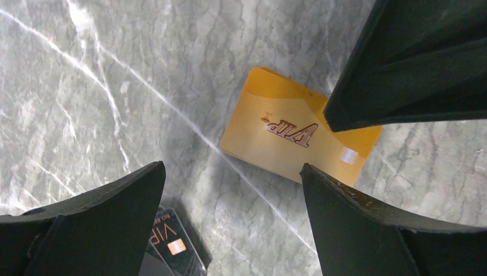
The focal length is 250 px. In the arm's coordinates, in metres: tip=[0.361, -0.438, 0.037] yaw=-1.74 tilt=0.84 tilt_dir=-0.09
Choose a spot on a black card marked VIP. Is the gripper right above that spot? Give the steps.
Black card marked VIP: at (169, 238)
Spot straight below the gripper: (236, 164)
Error right in the image ≈ -0.044 m
Error up in the image ≈ -0.051 m
Image right, in the arm's axes = (cos(yaw), sin(yaw)) = (cos(-1.74), sin(-1.74)) = (-0.168, -0.986)
Image up, in the arm's axes = (-sin(yaw), cos(yaw)) = (0.986, -0.168)
Move = error right × image right + error up × image up = -0.044 × (-0.168, -0.986) + (-0.051) × (0.986, -0.168) = (-0.043, 0.052) m
Target = tip + move = (0.361, -0.438) + (-0.043, 0.052) = (0.318, -0.386) m
Distance to move = √((-0.043)² + 0.052²) = 0.067 m
Lined up (within 0.02 m)? 0.067 ≥ 0.02, so no
